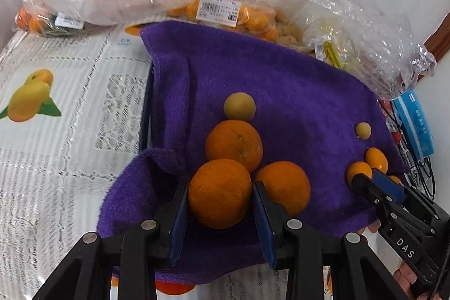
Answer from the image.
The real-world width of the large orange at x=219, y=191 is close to 35 millimeters.
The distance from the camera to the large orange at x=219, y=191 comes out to 101 millimeters.
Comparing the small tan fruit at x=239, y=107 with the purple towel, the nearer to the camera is the small tan fruit.
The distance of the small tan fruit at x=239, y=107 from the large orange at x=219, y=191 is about 81 millimeters.
